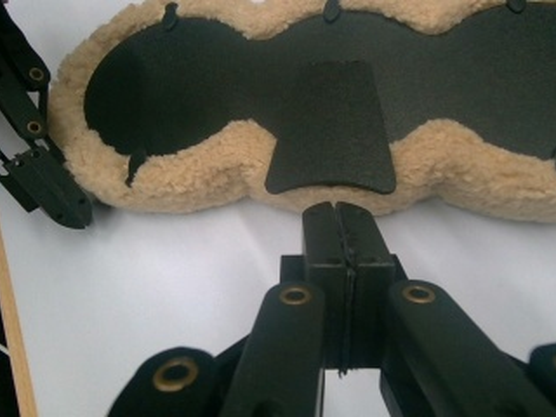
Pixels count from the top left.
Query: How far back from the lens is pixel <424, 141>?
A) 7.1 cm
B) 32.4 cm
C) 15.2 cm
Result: C)
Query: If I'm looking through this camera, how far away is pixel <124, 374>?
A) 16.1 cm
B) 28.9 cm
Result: A)
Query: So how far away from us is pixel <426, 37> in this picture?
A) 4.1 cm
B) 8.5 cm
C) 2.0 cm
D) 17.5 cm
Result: D)
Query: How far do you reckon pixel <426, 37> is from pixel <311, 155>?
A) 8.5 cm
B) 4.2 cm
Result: A)
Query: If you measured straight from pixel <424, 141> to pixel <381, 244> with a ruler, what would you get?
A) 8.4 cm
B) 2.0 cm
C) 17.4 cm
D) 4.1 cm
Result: A)
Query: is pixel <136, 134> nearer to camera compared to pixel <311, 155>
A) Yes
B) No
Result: B)
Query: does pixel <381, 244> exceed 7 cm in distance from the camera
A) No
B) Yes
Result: B)
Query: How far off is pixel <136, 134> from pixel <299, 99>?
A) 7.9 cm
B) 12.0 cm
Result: A)
